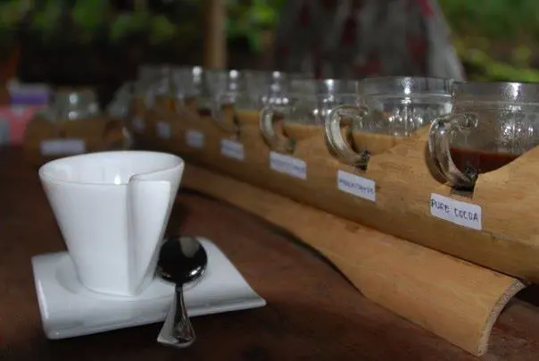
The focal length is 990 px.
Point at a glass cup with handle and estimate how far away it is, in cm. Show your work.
Pixel: (385, 115)
Opposite edges: (327, 146), (451, 80)
Size in the image = √((451 - 327)² + (146 - 80)²) = 140 px
Actual size ≈ 9.0 cm
Depth = focal length × actual size / size in the image = 990 × 9.0 / 140 = 63.6 cm
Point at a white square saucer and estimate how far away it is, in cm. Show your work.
Pixel: (136, 310)
Opposite edges: (39, 303), (253, 290)
Size in the image = √((253 - 39)² + (303 - 290)²) = 214 px
Actual size ≈ 12.6 cm
Depth = focal length × actual size / size in the image = 990 × 12.6 / 214 = 58.3 cm
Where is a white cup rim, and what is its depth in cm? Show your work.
Pixel: (110, 155)
Opposite edges: (38, 172), (181, 159)
Size in the image = √((181 - 38)² + (172 - 159)²) = 144 px
Actual size ≈ 8.7 cm
Depth = focal length × actual size / size in the image = 990 × 8.7 / 144 = 59.8 cm
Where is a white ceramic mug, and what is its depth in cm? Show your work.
Pixel: (112, 214)
Opposite edges: (112, 153), (114, 294)
Size in the image = √((114 - 112)² + (294 - 153)²) = 141 px
Actual size ≈ 8.2 cm
Depth = focal length × actual size / size in the image = 990 × 8.2 / 141 = 57.6 cm
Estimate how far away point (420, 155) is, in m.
0.581
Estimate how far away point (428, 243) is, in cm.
58.6
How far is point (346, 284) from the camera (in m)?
0.636
